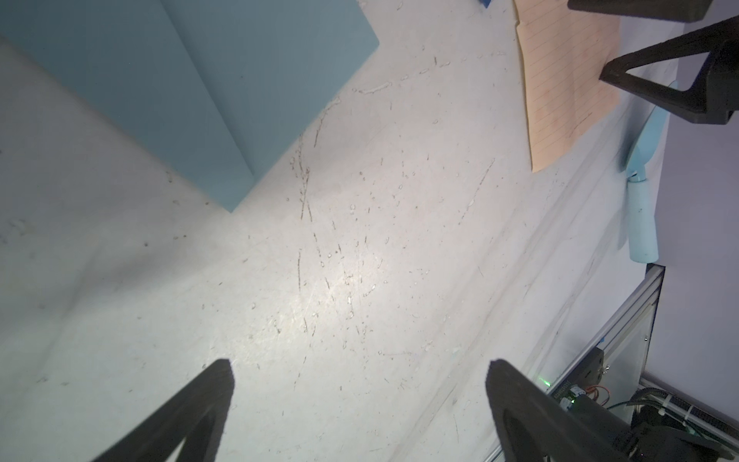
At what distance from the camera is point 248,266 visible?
0.132 metres

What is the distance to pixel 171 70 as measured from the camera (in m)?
0.101

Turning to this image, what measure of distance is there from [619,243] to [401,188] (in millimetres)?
374

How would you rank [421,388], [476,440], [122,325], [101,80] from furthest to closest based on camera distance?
[476,440] → [421,388] → [122,325] → [101,80]

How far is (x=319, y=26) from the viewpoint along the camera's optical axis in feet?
0.399

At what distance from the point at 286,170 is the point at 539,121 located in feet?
0.687

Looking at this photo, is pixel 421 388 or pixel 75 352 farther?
pixel 421 388

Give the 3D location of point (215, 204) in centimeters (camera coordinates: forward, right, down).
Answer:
(11.9, -6.8, -1.0)

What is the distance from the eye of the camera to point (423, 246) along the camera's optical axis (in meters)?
0.185

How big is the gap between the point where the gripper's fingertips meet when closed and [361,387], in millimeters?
109

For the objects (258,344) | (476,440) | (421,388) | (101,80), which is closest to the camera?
(101,80)

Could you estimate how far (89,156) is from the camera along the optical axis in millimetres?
96

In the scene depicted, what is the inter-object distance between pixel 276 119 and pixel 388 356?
0.166 meters

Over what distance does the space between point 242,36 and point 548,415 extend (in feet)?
0.532

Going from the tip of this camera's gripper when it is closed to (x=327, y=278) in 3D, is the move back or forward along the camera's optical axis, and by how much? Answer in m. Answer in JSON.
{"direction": "forward", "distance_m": 0.059}

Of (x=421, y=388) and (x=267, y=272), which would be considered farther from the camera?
(x=421, y=388)

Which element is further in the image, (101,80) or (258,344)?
(258,344)

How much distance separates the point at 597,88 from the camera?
0.794 feet

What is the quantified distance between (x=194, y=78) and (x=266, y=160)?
1.55 inches

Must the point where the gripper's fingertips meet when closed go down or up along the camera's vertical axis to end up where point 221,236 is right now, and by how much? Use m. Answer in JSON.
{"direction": "up", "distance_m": 0.047}

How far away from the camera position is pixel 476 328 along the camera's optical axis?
238mm

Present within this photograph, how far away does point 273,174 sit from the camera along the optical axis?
0.418ft

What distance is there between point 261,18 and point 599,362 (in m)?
0.573

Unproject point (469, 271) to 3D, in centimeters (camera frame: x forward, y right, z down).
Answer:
(21.5, 8.8, 3.4)

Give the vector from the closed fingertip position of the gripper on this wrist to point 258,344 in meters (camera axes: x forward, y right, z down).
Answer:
(0.049, -0.058, 0.010)

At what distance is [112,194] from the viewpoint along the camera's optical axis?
0.102m

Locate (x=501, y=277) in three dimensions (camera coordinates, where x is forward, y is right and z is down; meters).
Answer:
(0.238, 0.127, 0.043)
